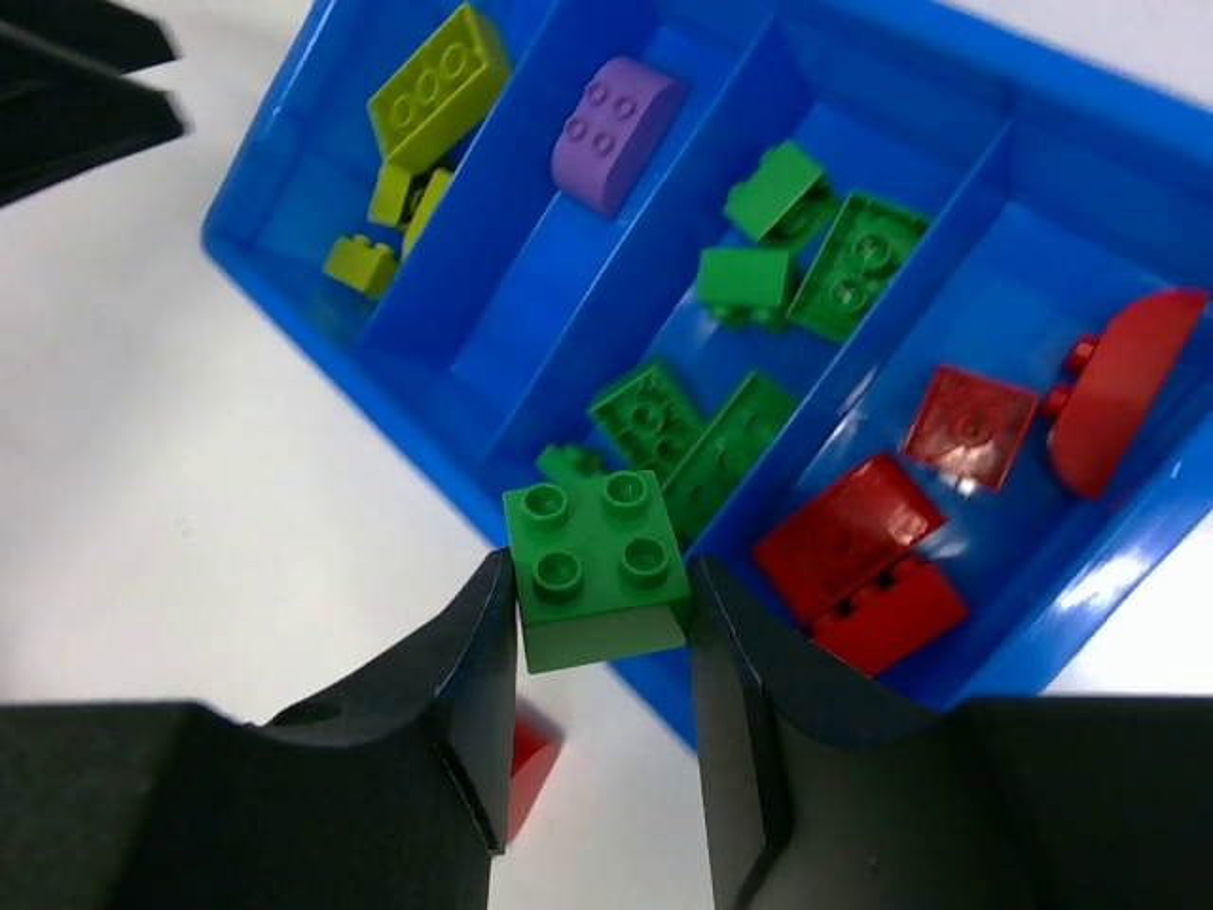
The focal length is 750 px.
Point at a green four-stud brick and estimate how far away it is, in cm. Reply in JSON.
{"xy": [592, 550], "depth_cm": 13.8}
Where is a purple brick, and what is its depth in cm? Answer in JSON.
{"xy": [618, 122], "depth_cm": 29.7}
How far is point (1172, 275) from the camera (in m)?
0.22
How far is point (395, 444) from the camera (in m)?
0.26
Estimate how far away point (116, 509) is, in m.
0.47
